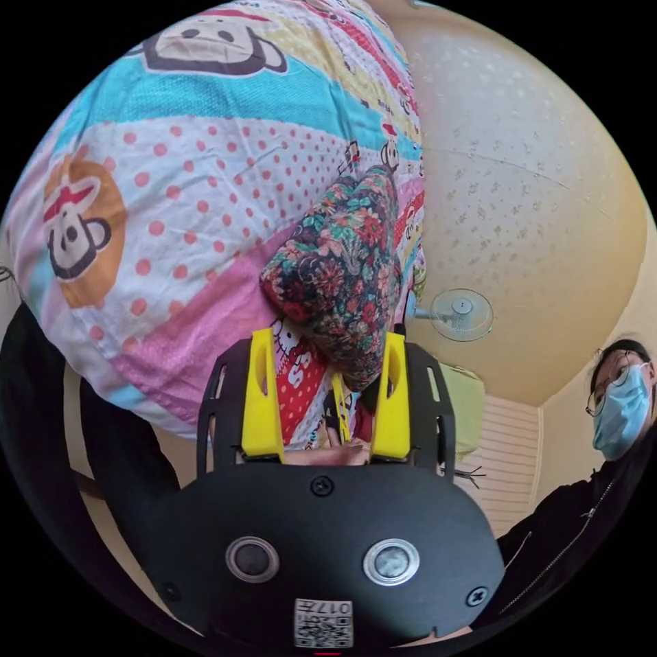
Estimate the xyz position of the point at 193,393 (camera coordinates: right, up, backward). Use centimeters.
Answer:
(-9.6, -4.4, -11.3)

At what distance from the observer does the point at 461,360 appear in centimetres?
173.5

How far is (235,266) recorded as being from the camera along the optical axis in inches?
5.30

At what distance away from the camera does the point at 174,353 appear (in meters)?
0.097

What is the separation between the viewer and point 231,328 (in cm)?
13.7

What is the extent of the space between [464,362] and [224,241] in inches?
88.84

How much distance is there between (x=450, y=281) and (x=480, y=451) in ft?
5.961

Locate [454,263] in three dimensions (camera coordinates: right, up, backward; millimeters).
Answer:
(937, 492, -1233)

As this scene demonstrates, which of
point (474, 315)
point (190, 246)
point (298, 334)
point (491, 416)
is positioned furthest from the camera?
point (491, 416)

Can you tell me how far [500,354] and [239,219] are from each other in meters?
2.243

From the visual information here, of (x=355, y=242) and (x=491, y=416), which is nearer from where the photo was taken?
(x=355, y=242)

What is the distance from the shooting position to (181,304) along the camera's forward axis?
96 mm

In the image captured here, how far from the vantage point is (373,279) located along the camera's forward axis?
0.694 feet

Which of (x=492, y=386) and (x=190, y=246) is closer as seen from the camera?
(x=190, y=246)

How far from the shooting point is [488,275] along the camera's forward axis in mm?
1140

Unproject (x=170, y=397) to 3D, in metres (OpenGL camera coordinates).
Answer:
(-0.105, -0.044, -0.099)

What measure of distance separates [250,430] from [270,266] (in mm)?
134

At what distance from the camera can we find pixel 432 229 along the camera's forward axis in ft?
3.794

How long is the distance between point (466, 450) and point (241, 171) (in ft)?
7.152

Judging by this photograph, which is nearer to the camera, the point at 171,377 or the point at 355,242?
the point at 171,377

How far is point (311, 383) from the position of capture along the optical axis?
263mm

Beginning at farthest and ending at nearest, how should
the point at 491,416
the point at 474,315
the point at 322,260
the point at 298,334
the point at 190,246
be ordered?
the point at 491,416 > the point at 474,315 > the point at 298,334 > the point at 322,260 > the point at 190,246

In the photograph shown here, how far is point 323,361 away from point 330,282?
0.500 ft
